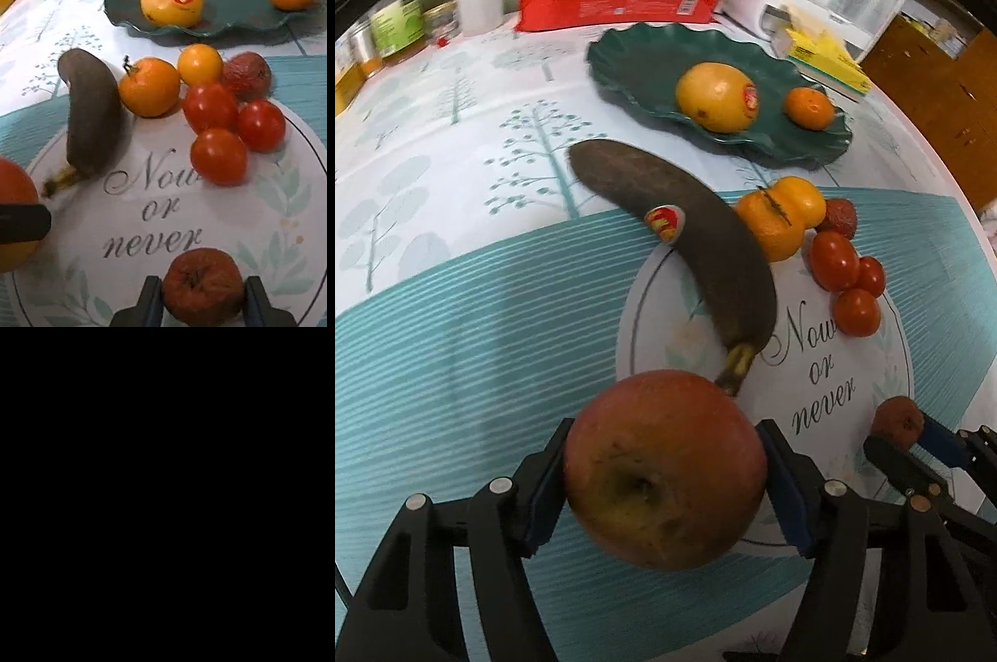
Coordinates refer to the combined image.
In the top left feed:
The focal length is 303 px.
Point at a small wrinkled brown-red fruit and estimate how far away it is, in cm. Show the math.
Position in the image: (205, 286)
Edges: (162, 293), (243, 283)
Size in pixels = √((243 − 162)² + (293 − 283)²) = 82 px
Physical size ≈ 3.0 cm
Depth = focal length × physical size ÷ size in pixels = 303 × 3.0 ÷ 82 = 11.1 cm
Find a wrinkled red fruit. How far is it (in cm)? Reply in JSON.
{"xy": [247, 74], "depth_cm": 16.8}
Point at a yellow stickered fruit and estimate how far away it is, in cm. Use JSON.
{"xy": [171, 0], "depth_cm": 20.1}
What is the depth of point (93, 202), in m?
0.169
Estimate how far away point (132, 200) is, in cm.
16.6
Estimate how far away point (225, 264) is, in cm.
10.9
